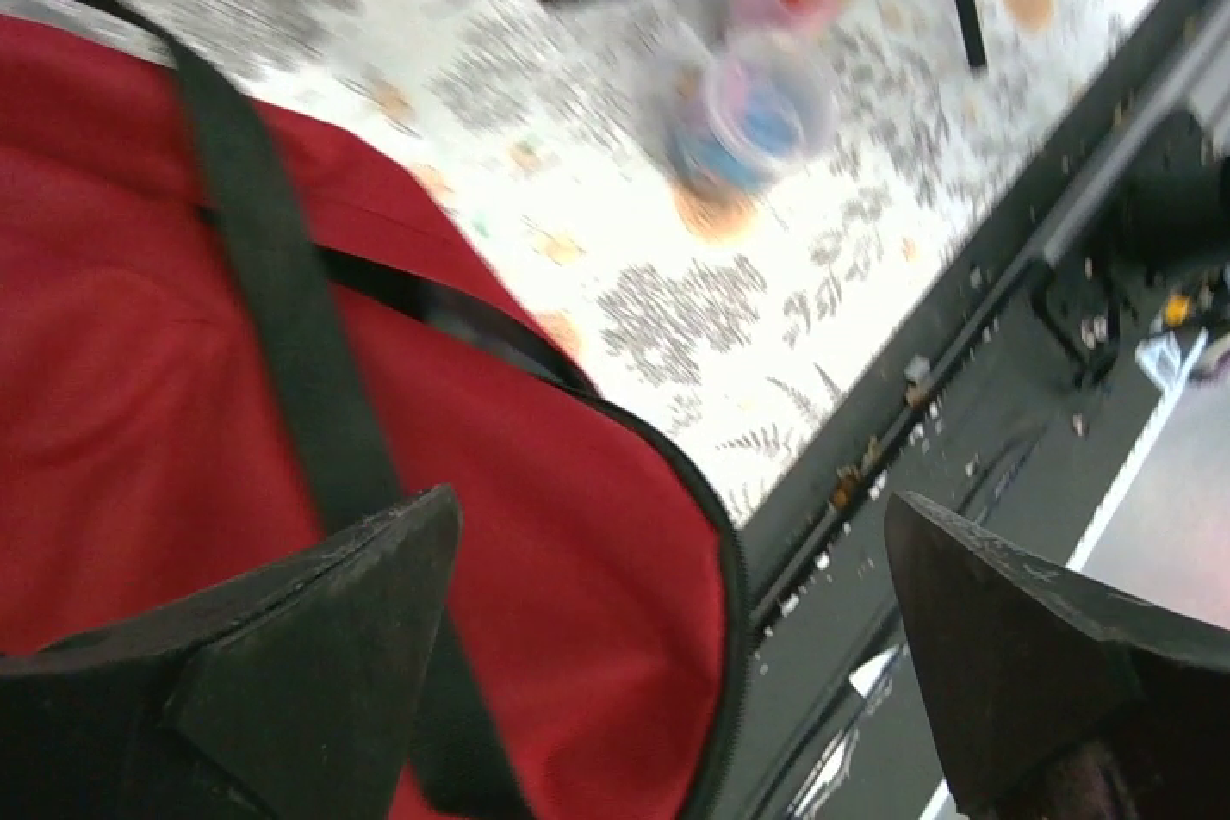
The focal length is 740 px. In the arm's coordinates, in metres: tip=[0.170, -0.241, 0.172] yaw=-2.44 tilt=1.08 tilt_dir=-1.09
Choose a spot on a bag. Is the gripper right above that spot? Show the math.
Bag: pixel (114, 391)
Spot straight below the gripper: (574, 515)
Offset right in the picture ≈ -0.121 m
Offset up in the picture ≈ 0.032 m
Picture right, in the arm's axes = (cos(yaw), sin(yaw)) = (cos(-2.44), sin(-2.44)) = (-0.764, -0.645)
Picture up, in the arm's axes = (-sin(yaw), cos(yaw)) = (0.645, -0.764)
Move = offset right × picture right + offset up × picture up = -0.121 × (-0.764, -0.645) + 0.032 × (0.645, -0.764) = (0.113, 0.054) m
New position = tip + move = (0.170, -0.241) + (0.113, 0.054) = (0.283, -0.187) m
Length of the move = √(0.113² + 0.054²) = 0.125 m
Lined up (within 0.02 m)? 0.125 ≥ 0.02, so no
